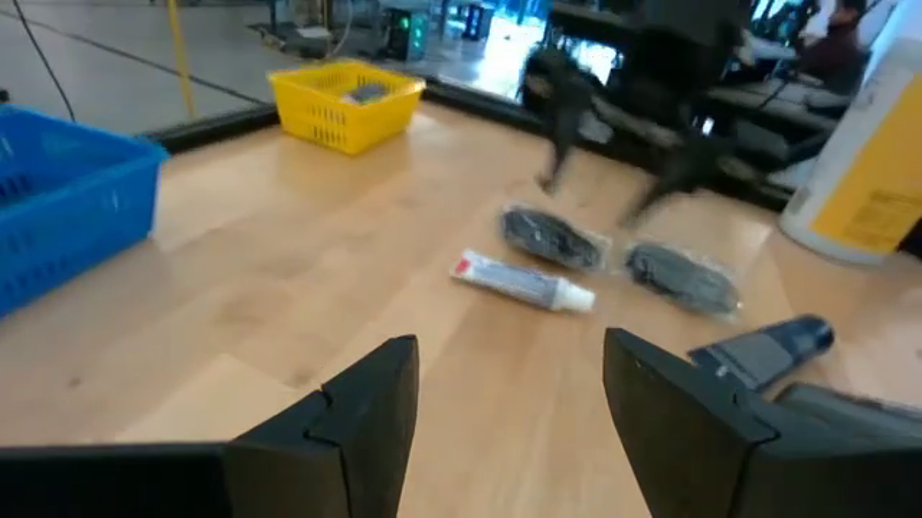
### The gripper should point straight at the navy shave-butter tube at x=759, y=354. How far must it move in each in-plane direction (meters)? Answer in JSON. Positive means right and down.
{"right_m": 0.179, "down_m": 0.101}

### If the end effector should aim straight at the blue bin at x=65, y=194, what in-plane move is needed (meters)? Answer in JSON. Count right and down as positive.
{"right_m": -0.223, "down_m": -0.006}

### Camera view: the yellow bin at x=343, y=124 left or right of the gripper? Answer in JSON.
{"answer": "left"}

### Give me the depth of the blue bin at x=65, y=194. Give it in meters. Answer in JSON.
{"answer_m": 0.246}

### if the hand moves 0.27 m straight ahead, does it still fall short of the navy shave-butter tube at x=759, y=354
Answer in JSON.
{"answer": false}

